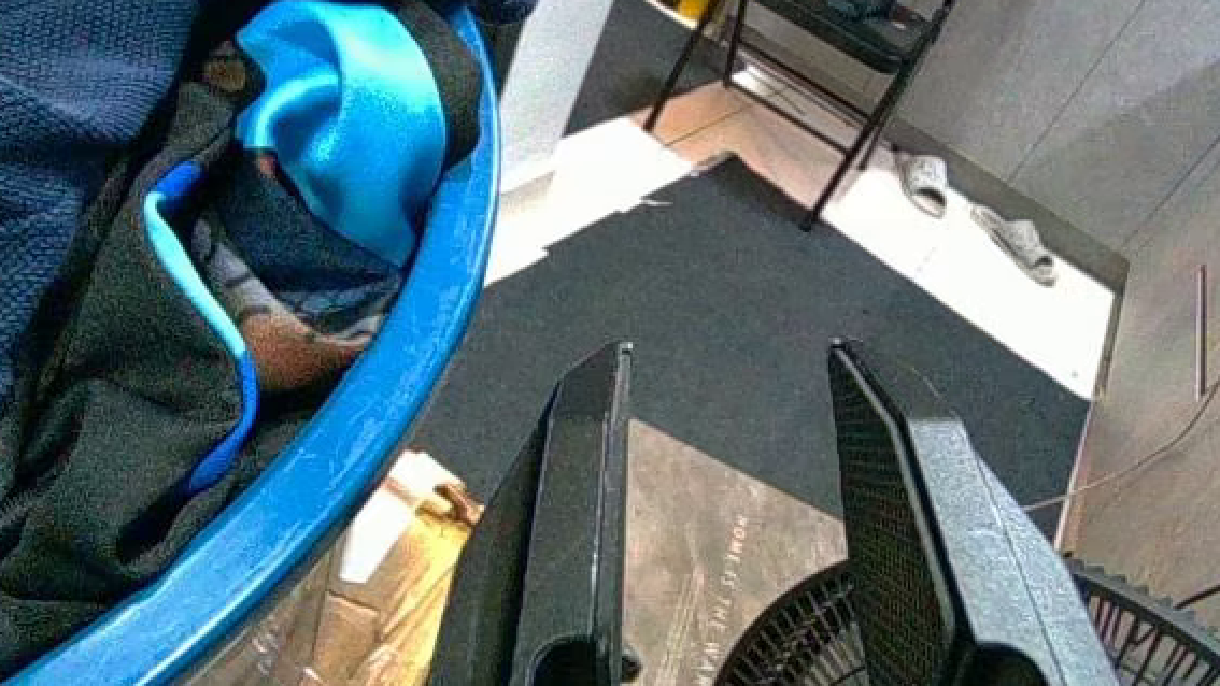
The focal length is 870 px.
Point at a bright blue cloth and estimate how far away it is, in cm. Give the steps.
Location: (349, 119)
Opposite edges: (257, 17), (432, 191)
Size in the image = sqrt((432 - 257)^2 + (191 - 17)^2) = 247 px
True size: about 4.6 cm
Depth = focal length * true size / size in the image = 870 * 4.6 / 247 = 16.2 cm
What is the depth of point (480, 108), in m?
0.189
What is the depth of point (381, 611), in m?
0.402
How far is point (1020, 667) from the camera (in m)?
0.066
